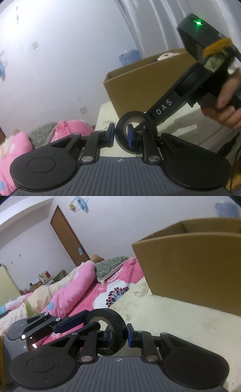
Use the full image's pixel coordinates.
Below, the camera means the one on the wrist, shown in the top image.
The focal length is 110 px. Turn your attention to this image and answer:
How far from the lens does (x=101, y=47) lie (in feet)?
3.862

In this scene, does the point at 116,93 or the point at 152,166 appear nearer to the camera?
the point at 152,166

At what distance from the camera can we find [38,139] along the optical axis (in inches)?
17.87

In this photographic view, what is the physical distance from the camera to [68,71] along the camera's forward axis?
119.9 centimetres

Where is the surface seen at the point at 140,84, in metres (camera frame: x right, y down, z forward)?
(0.050, -0.038, 0.268)

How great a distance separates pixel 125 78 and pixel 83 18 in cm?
128.8

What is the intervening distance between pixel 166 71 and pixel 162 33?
18.17 inches

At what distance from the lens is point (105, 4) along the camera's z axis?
98.9 centimetres

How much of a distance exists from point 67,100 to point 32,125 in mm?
739

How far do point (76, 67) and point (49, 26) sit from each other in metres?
0.709

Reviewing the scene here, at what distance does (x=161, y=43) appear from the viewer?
605mm

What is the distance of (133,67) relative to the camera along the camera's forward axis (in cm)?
51.7

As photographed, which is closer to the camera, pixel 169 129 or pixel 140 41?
pixel 169 129

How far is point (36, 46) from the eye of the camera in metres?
1.024

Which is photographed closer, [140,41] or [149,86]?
[149,86]

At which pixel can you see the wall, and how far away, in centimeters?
[60, 60], 114.5 centimeters

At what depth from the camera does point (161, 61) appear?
0.827 feet

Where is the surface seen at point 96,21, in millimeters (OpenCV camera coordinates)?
(-274, -923, 1063)
